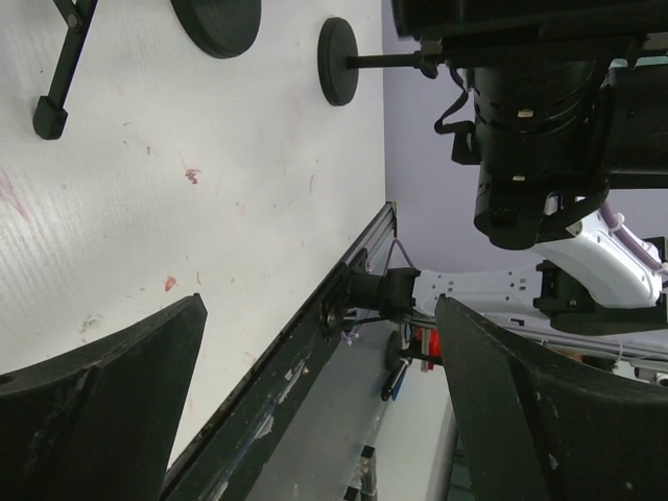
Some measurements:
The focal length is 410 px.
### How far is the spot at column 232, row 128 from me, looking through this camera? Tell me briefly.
The spot at column 232, row 128 appears at a camera distance of 15.3 in.

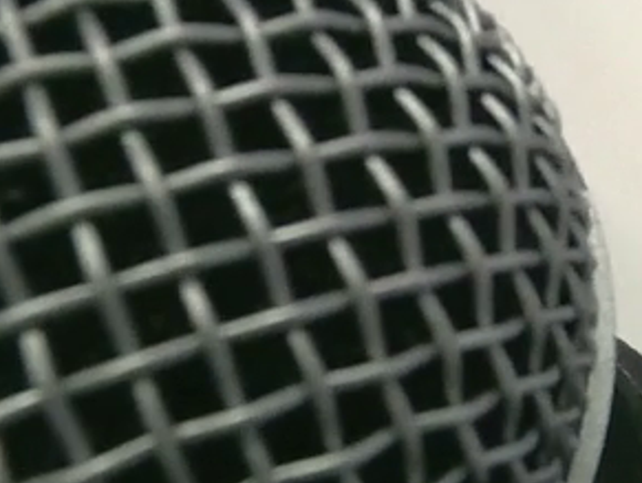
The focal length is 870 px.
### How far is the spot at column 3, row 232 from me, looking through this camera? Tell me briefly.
The spot at column 3, row 232 appears at a camera distance of 2.5 in.

